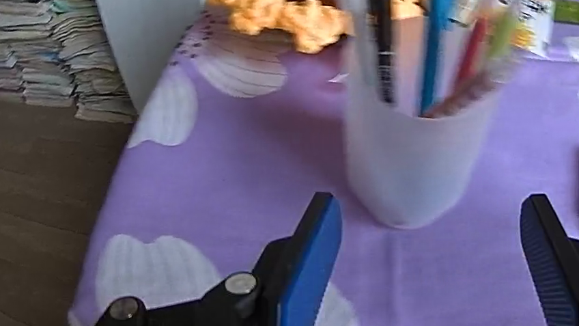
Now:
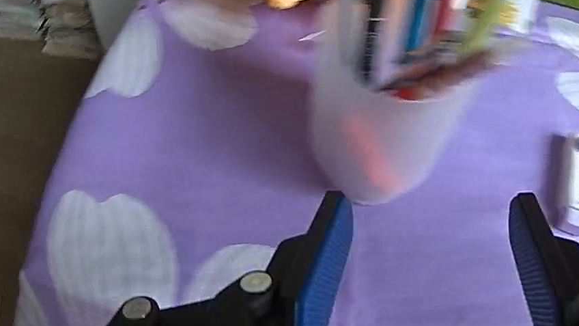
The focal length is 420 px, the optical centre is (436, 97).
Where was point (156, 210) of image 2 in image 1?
[202, 247]
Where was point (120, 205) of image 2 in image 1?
[166, 245]
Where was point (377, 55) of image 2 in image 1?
[396, 86]
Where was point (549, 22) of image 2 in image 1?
[568, 42]
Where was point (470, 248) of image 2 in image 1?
[509, 261]
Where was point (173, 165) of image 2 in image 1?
[216, 205]
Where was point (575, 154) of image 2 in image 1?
out of view
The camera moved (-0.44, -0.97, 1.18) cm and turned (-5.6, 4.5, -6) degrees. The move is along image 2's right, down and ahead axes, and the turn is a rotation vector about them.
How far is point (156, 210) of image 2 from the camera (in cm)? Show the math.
Match in image 1: (202, 247)
Lens distortion: too large to triangulate
Depth by eye ~ 17.7 cm
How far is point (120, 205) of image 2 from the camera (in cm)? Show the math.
Match in image 1: (166, 245)
Lens distortion: too large to triangulate
Depth by eye ~ 17.0 cm
